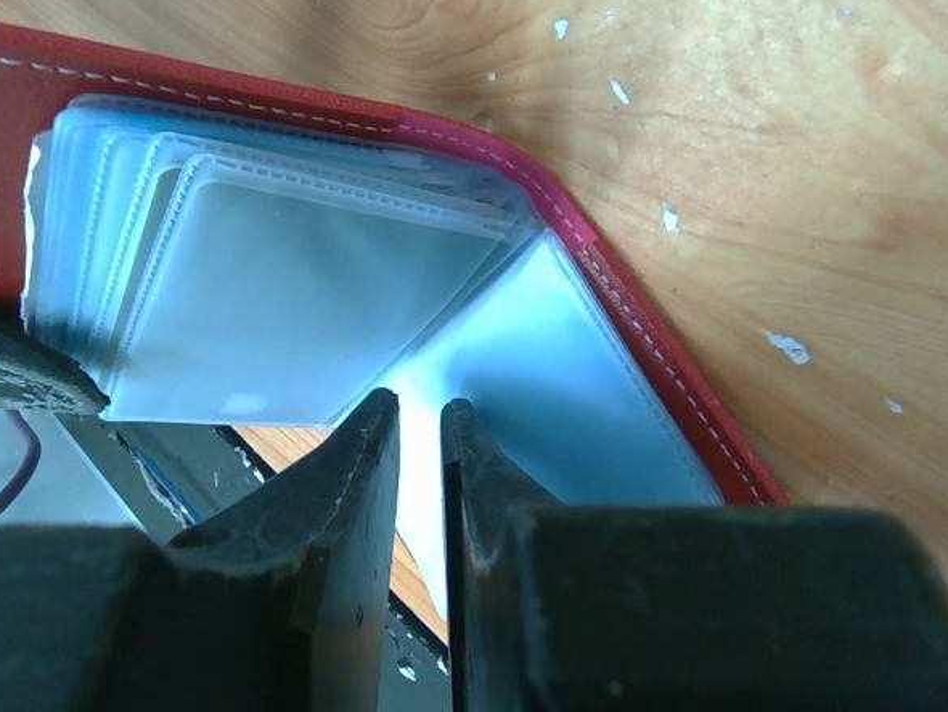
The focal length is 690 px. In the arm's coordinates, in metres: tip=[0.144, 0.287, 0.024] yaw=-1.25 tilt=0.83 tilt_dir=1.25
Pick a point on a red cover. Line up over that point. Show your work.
Red cover: pixel (24, 69)
Going straight down, the gripper lands at: (451, 387)
Offset right in the picture ≈ -0.012 m
Offset up in the picture ≈ 0.072 m
Picture right, in the arm's axes = (cos(yaw), sin(yaw)) = (cos(-1.25), sin(-1.25)) = (0.315, -0.949)
Picture up, in the arm's axes = (-sin(yaw), cos(yaw)) = (0.949, 0.315)
Move = offset right × picture right + offset up × picture up = -0.012 × (0.315, -0.949) + 0.072 × (0.949, 0.315) = (0.065, 0.034) m
Goal = tip + move = (0.144, 0.287) + (0.065, 0.034) = (0.209, 0.321) m
Distance to move = √(0.065² + 0.034²) = 0.073 m
Already lined up (within 0.02 m)? 0.073 ≥ 0.02, so no
